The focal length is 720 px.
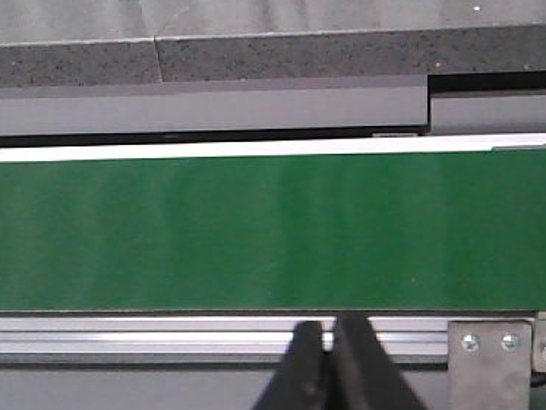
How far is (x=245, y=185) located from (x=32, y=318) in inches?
5.27

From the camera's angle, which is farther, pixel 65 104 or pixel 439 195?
pixel 65 104

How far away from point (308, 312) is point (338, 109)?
13.04 inches

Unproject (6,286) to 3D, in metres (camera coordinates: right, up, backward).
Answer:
(-0.122, -0.037, -0.344)

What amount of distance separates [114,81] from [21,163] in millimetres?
170

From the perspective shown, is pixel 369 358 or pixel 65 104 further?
pixel 65 104

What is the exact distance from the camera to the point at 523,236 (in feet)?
1.098

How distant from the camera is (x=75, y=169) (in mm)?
447

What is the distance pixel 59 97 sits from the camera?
63.5 centimetres

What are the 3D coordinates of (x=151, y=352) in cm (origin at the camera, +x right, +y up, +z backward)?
(-5.3, -6.4, -32.3)

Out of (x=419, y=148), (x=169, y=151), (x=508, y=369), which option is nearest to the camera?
(x=508, y=369)

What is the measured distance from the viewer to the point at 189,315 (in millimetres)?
314

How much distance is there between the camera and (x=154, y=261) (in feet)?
1.148

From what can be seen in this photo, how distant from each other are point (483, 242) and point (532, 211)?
1.54 inches

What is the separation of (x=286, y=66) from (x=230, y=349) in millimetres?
318

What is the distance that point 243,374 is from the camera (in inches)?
14.93

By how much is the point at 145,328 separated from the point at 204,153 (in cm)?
31.1

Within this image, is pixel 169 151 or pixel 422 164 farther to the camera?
pixel 169 151

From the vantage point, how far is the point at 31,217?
40.0 centimetres

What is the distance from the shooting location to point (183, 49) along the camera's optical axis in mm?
587

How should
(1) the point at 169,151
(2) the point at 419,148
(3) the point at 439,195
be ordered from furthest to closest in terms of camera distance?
(1) the point at 169,151
(2) the point at 419,148
(3) the point at 439,195

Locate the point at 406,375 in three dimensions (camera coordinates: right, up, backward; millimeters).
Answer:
(63, -81, -343)

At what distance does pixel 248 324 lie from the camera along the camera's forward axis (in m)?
0.310
